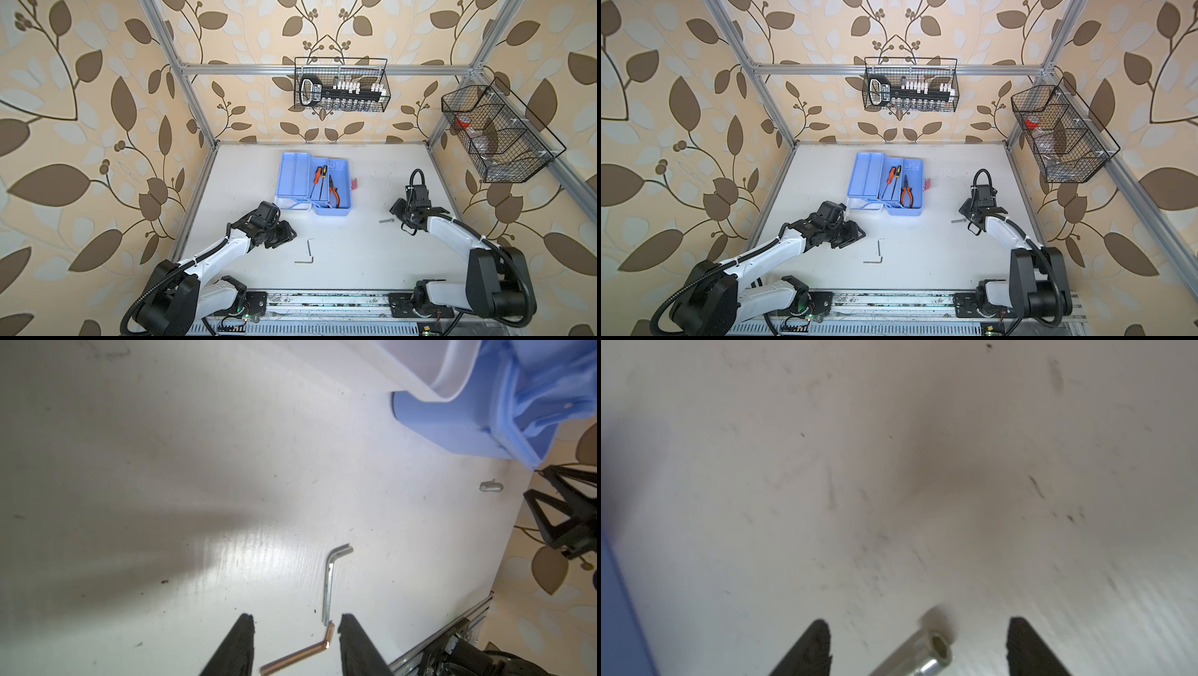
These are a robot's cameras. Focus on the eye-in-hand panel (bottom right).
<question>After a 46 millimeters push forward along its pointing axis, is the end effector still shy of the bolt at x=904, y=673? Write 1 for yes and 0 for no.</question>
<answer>0</answer>
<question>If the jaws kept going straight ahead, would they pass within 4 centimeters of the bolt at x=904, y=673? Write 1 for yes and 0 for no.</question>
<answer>0</answer>
